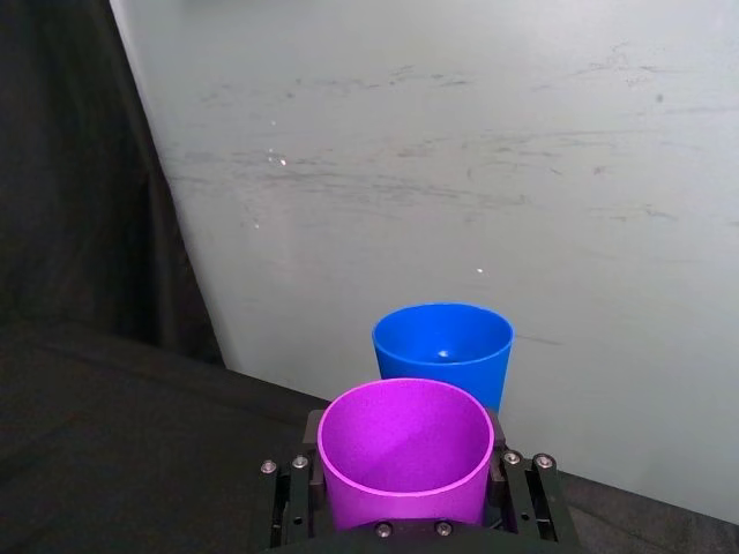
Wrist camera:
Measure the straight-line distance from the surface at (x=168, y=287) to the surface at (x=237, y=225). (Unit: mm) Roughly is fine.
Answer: 193 millimeters
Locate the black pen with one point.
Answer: black pen not found
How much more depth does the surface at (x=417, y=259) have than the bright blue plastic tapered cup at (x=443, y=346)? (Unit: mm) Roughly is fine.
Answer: 421 millimeters
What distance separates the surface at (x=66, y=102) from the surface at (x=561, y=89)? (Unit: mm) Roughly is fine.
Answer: 714 millimeters
